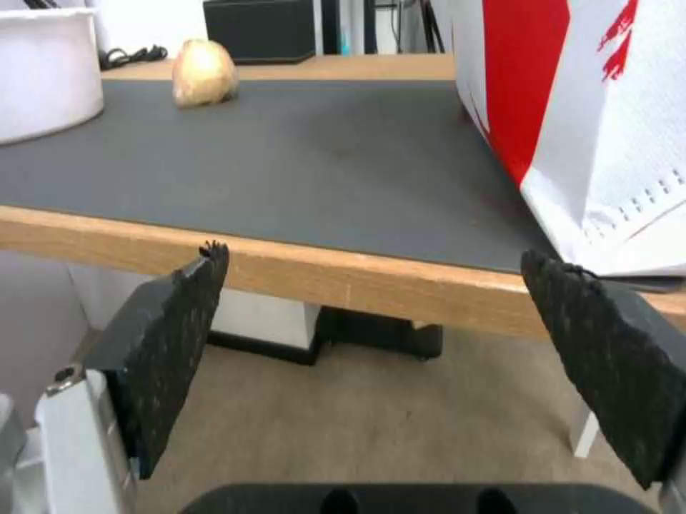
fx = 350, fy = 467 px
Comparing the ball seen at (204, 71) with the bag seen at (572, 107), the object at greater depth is the ball.
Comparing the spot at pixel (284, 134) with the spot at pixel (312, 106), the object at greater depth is the spot at pixel (312, 106).
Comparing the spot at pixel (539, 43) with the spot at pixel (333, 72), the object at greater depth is the spot at pixel (333, 72).
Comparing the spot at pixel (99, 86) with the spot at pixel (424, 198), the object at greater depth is the spot at pixel (99, 86).
